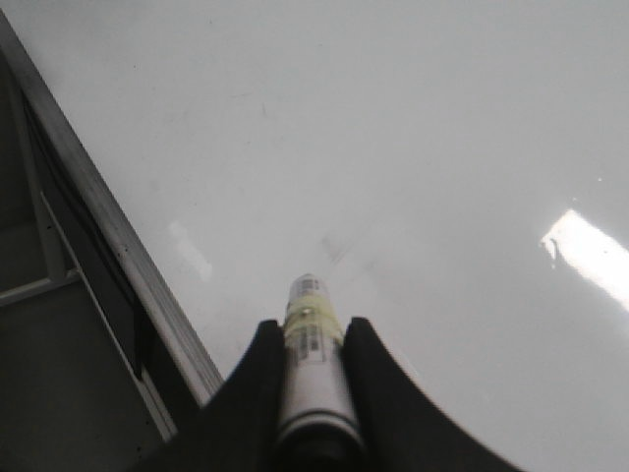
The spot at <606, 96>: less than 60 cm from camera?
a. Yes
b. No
a. Yes

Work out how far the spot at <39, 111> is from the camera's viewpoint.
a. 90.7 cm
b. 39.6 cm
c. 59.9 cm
b. 39.6 cm

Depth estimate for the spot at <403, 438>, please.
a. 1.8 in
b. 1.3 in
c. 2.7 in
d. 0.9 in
c. 2.7 in

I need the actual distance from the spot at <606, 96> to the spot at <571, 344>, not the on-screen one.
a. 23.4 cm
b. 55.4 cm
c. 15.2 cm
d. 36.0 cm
c. 15.2 cm

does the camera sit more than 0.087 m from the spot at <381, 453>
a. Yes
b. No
b. No

